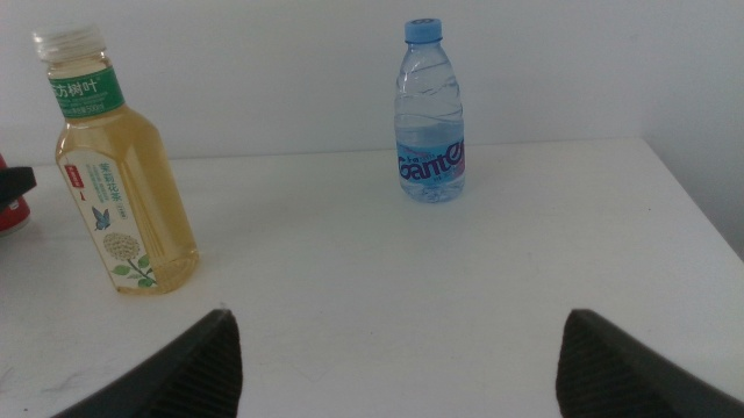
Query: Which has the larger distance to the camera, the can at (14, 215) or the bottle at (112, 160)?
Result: The more distant is the can.
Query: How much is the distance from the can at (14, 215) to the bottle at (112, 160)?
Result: That's roughly 268 millimeters.
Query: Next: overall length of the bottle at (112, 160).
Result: It comes to about 203 millimeters.
